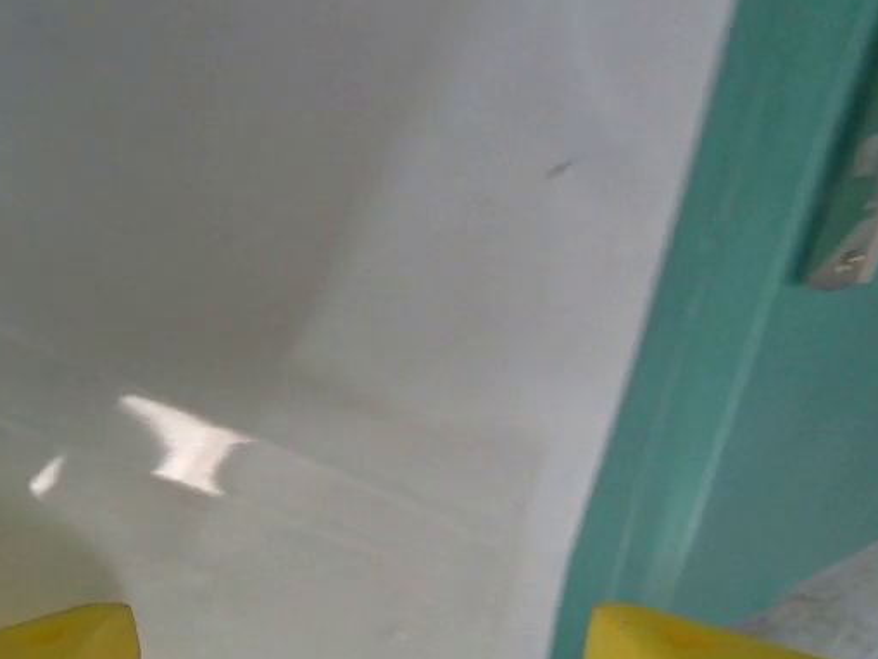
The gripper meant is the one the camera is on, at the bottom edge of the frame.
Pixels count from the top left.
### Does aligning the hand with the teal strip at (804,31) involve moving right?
yes

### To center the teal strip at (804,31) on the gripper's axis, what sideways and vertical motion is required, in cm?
Move the gripper 7.5cm right and 7.7cm up.

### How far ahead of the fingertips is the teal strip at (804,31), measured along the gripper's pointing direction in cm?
6.1cm in the pointing direction.

